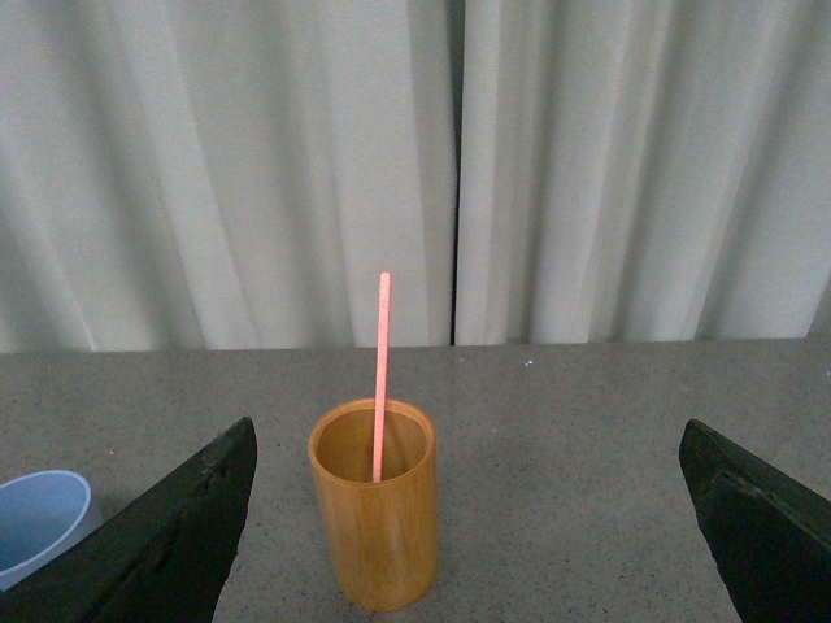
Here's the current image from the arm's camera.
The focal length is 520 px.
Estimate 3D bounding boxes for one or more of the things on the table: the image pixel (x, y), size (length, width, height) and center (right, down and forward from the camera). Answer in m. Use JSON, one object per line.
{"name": "orange cup", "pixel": [383, 535], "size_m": [0.078, 0.076, 0.130], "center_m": [-0.026, 0.139, 0.359]}

